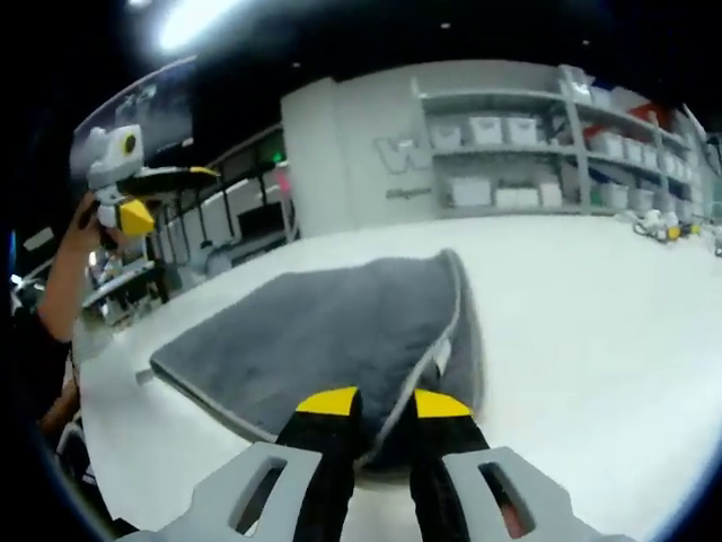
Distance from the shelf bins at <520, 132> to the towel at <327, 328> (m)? ~2.507 m
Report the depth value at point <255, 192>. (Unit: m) ~3.578 m
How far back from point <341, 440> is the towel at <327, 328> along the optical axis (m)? ~0.176 m
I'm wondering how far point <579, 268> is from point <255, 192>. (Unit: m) ~4.352 m
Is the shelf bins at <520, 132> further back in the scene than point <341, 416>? yes
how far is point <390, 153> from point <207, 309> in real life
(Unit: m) ~2.658 m
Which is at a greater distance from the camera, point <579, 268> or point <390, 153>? point <390, 153>
